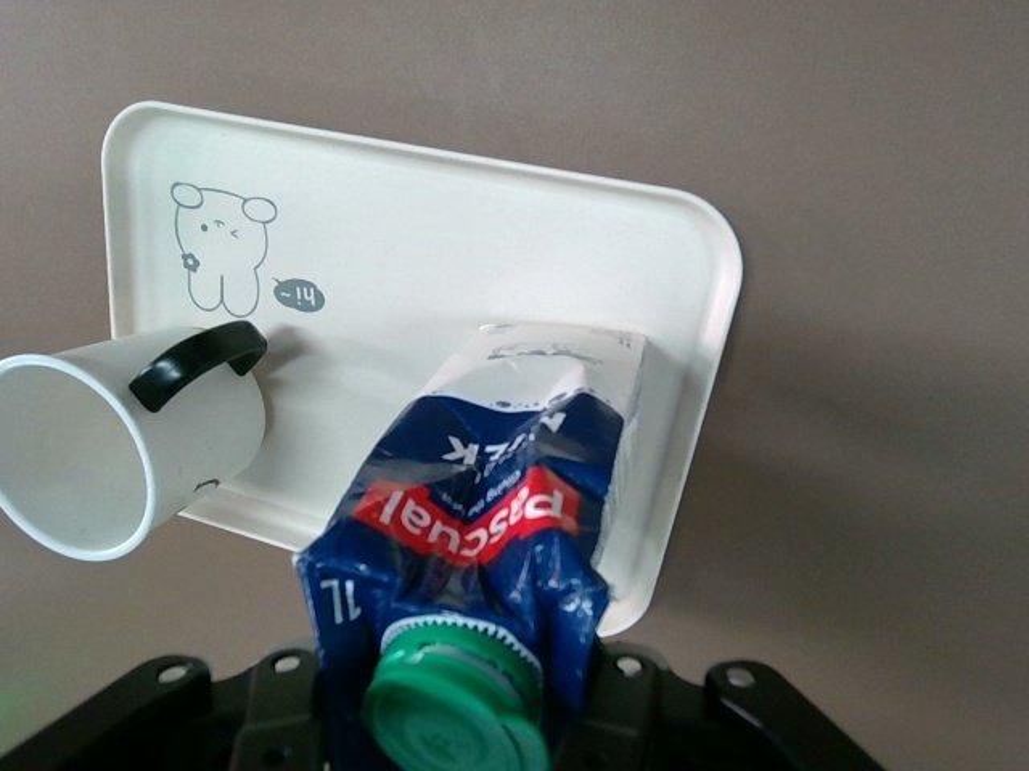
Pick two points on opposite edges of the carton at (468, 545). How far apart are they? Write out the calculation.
Physical span: about 5.4 cm
Endpoints: (338, 505), (610, 589)
Apparent span = sqrt((610 - 338)^2 + (589 - 505)^2) = 285 px
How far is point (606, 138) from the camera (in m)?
0.256
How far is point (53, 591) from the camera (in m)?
0.419
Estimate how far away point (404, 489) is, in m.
0.127
